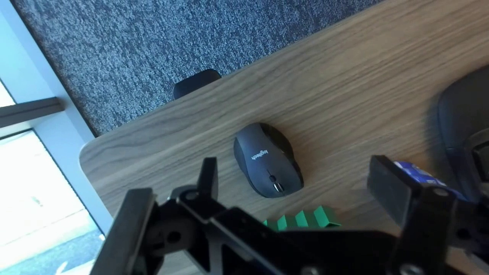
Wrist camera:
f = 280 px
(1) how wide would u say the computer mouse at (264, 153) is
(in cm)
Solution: Around 6.7 centimetres.
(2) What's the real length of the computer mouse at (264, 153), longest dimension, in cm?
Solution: Around 9.8 centimetres.
